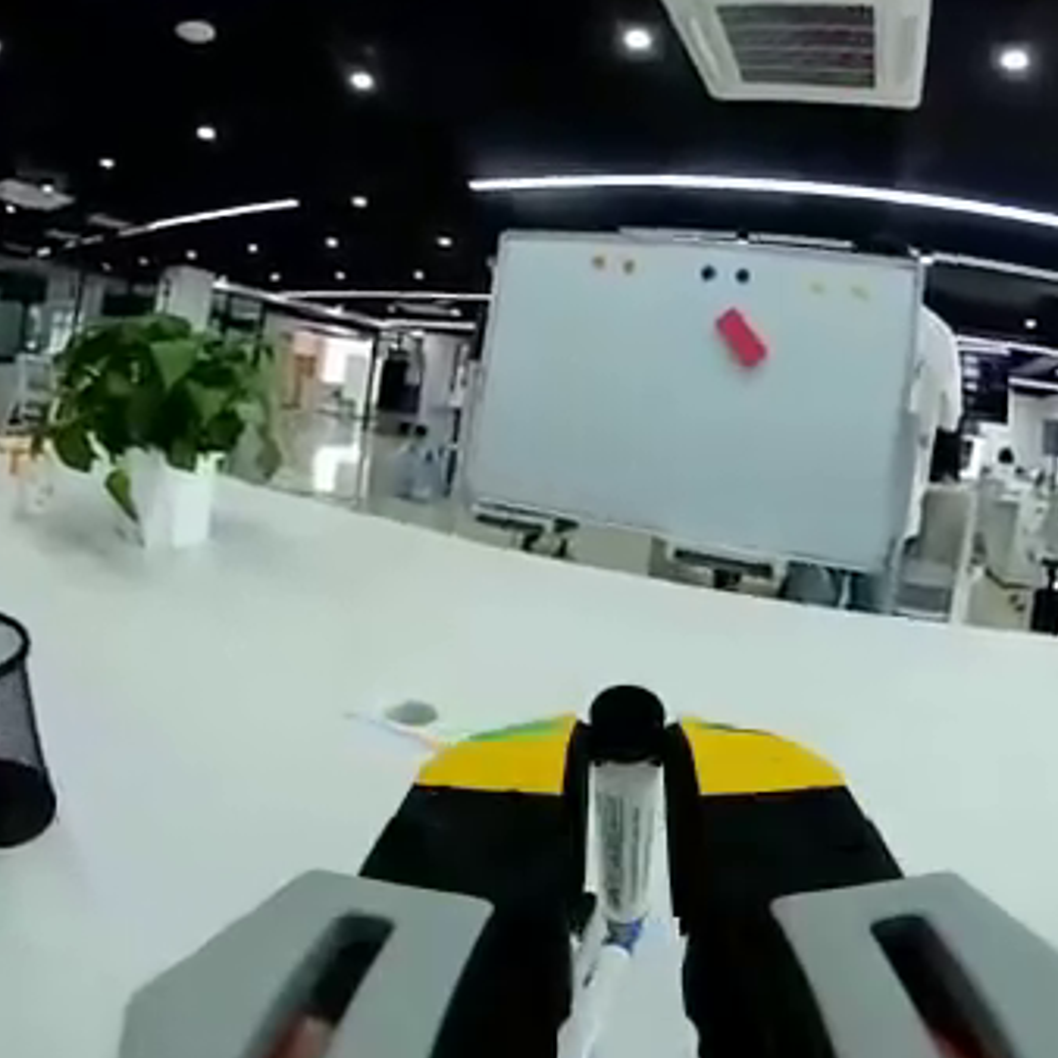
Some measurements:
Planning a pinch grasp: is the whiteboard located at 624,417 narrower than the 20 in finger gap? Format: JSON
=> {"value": false}
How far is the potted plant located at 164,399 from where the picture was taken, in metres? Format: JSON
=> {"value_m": 0.647}
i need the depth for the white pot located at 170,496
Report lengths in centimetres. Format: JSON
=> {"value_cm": 71.3}
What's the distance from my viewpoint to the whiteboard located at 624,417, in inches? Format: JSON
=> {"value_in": 52.5}
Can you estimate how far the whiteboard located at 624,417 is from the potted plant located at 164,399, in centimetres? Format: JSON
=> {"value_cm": 88.1}
